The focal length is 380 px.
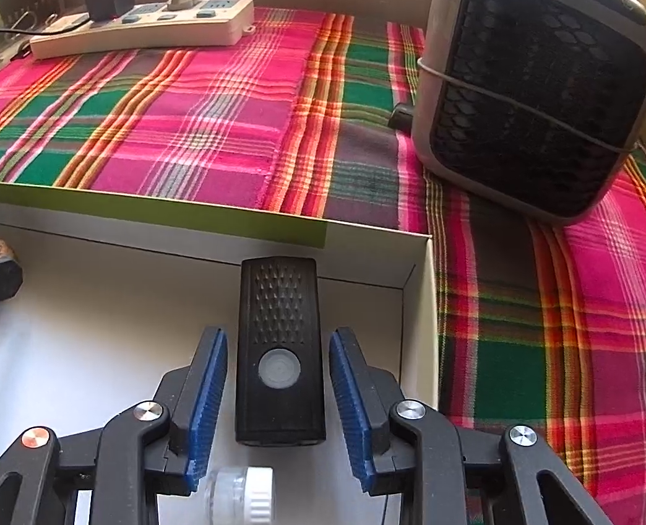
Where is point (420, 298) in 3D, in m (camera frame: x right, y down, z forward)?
(0.034, 0.013, 0.130)

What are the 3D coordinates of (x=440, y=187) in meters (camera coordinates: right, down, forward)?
(0.064, -0.040, 0.197)

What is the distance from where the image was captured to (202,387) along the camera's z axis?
0.088 m

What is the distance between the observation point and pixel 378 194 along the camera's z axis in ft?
0.634

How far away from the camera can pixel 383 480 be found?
0.070 meters

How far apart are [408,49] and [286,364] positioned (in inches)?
12.38

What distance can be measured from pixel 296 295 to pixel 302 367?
0.026m

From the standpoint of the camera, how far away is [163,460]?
66 millimetres

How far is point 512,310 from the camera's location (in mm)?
159

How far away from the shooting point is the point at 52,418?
0.363 ft

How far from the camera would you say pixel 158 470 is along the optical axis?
0.063 metres

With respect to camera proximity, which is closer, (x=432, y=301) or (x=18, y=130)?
(x=432, y=301)

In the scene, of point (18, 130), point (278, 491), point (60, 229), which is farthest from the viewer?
point (18, 130)

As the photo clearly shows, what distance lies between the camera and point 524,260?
6.90 inches

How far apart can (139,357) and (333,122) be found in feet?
0.569

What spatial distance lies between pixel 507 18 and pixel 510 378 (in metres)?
0.147

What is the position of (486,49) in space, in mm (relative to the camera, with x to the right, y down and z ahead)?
(73, -88, 134)

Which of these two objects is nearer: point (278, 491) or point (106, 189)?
point (278, 491)

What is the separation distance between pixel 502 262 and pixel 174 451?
163 mm

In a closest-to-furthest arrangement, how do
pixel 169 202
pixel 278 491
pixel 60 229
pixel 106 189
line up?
pixel 278 491 → pixel 169 202 → pixel 60 229 → pixel 106 189

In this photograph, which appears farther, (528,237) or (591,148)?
(528,237)

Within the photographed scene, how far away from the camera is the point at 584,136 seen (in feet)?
0.442

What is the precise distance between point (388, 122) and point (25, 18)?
0.555 m
